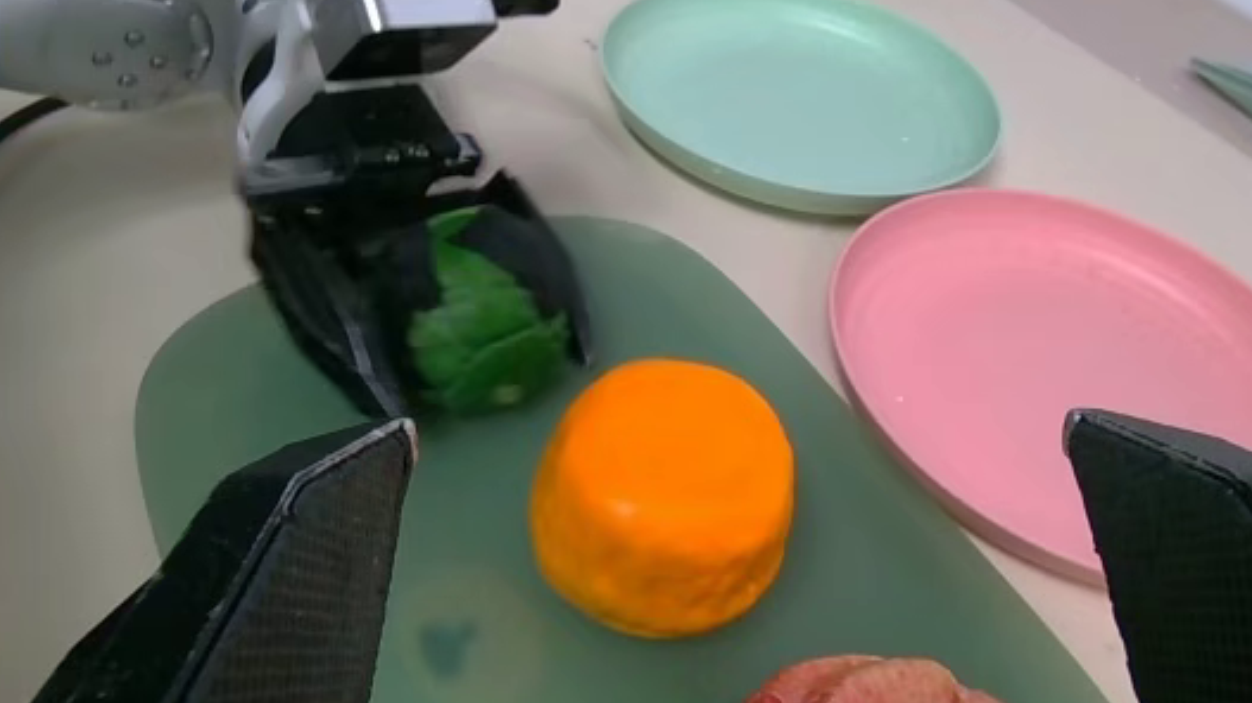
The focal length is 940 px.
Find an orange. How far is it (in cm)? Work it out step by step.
Pixel: (661, 490)
Opposite edges: (633, 631), (693, 365)
Span in the image = √((693 - 633)² + (631 - 365)²) = 273 px
True span ≈ 7.2 cm
Distance from the camera = focal length × true span / span in the image = 940 × 7.2 / 273 = 24.8 cm
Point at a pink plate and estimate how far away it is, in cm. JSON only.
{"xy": [989, 312], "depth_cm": 37.7}
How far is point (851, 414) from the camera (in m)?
0.326
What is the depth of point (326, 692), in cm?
7.5
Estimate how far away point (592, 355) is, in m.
0.328
